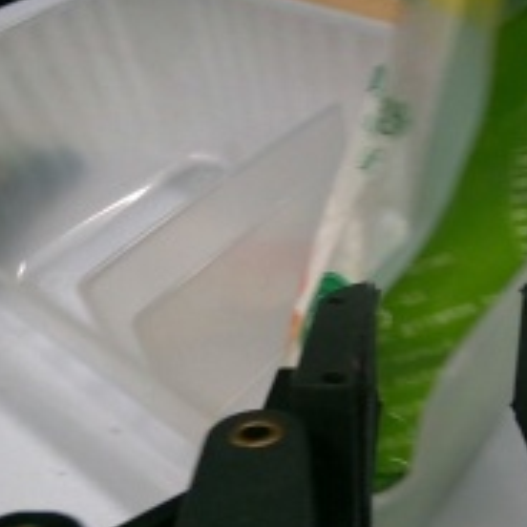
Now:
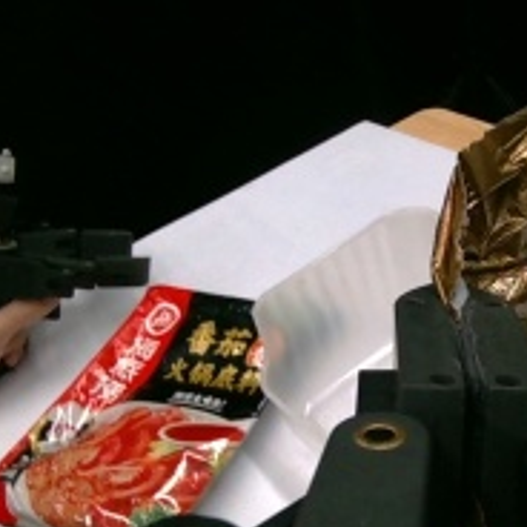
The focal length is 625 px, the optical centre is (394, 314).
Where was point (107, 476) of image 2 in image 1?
out of view
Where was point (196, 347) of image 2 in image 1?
out of view
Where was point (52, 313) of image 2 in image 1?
out of view
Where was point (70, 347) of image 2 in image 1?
out of view
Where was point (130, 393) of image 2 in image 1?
out of view
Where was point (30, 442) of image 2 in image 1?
out of view
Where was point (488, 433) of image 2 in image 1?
on the gripper
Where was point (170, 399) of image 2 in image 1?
out of view
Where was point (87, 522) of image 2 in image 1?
out of view
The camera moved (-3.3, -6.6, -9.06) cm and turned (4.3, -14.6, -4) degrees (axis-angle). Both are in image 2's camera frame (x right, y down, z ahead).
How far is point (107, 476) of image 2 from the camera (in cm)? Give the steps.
Match in image 1: out of view, so can't triangulate
Depth by eye ~ 34.2 cm
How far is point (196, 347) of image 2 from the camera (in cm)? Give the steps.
Match in image 1: out of view, so can't triangulate
Depth by eye ~ 42.7 cm
